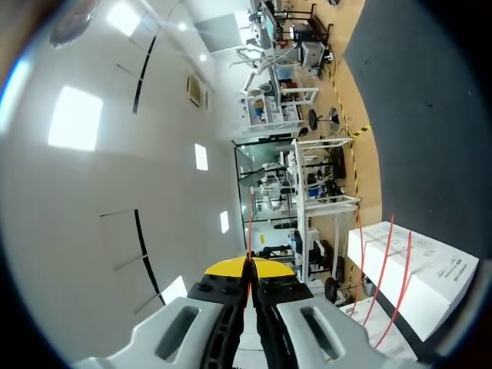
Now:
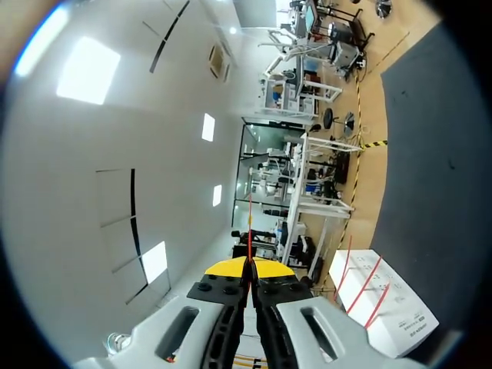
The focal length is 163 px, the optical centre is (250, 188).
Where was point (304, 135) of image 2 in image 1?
[294, 141]
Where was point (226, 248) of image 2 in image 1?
hidden
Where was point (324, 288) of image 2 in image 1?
[350, 284]
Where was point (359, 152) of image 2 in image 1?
[350, 143]
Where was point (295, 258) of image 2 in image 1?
[315, 264]
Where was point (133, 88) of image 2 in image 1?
[120, 131]
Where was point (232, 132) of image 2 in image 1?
[225, 157]
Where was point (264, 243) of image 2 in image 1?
[282, 257]
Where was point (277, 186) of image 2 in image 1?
[280, 199]
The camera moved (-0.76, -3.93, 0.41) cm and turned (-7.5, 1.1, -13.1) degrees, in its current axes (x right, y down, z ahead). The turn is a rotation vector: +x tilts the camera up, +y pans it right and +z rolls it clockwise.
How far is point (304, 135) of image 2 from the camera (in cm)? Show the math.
Match in image 1: (294, 141)
Lens distortion: too large to triangulate
Depth by eye: about 158.5 cm
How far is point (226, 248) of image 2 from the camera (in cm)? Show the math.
Match in image 1: hidden, so can't triangulate
Depth by eye: about 458.2 cm
